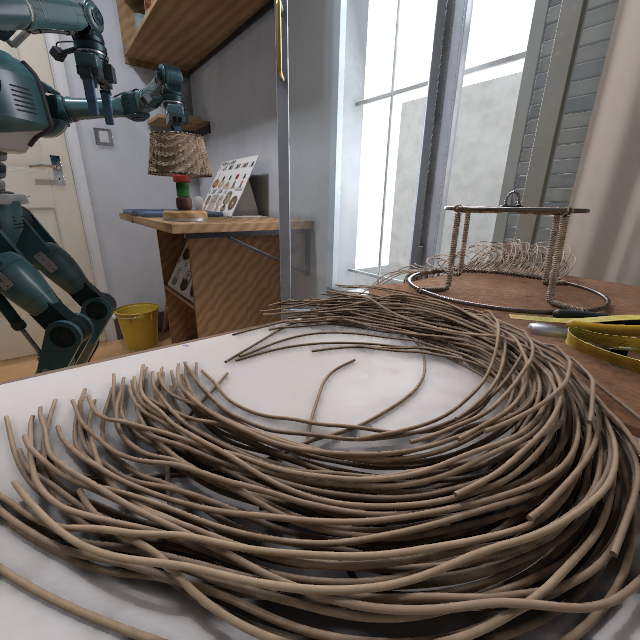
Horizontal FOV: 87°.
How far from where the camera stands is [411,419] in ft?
0.66

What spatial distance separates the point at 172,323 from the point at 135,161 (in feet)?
3.43

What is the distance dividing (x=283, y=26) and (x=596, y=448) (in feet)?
3.37

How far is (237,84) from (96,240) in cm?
118.8

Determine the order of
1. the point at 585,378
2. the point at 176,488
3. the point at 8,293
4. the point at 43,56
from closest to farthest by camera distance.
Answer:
the point at 176,488, the point at 585,378, the point at 8,293, the point at 43,56

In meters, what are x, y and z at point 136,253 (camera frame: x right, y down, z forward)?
(-1.163, -0.422, 2.145)

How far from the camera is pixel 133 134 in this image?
1.97m

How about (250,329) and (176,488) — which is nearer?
(176,488)

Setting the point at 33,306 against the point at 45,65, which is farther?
the point at 45,65

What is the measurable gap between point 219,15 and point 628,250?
1.71 metres

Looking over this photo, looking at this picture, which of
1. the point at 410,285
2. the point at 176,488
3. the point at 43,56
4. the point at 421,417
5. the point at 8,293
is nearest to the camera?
the point at 176,488

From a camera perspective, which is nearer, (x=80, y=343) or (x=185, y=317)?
(x=80, y=343)

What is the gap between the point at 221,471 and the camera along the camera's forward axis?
0.502 ft

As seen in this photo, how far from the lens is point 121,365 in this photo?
0.855 ft

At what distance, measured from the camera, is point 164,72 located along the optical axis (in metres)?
1.05

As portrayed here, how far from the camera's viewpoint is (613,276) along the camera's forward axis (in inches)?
24.89

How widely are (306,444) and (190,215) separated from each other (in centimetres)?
116.0

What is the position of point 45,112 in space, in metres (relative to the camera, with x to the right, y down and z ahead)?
(-0.831, -0.628, 1.024)

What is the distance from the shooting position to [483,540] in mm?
112

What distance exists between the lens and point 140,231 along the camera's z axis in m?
2.13

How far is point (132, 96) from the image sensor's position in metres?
1.24

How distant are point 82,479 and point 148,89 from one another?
1.43 m

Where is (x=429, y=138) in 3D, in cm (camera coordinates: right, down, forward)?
(28.3, -46.9, 87.5)
